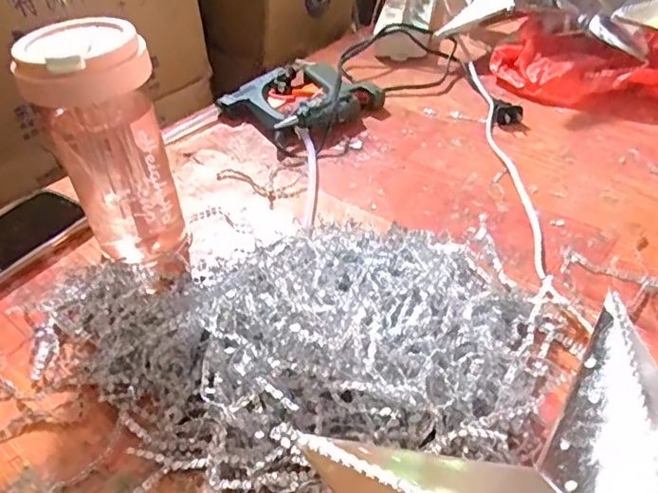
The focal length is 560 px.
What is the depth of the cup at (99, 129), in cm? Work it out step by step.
Opposite edges: (78, 17), (130, 263)
Real size ≈ 18.2 cm
Apparent size = sqrt((130 - 78)^2 + (263 - 17)^2) = 251 px
Depth = focal length * real size / apparent size = 560 * 18.2 / 251 = 40.6 cm
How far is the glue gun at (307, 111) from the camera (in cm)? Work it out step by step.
Opposite edges: (216, 104), (385, 94)
Real size ≈ 18.9 cm
Apparent size = sqrt((385 - 216)^2 + (104 - 94)^2) = 169 px
Depth = focal length * real size / apparent size = 560 * 18.9 / 169 = 62.6 cm
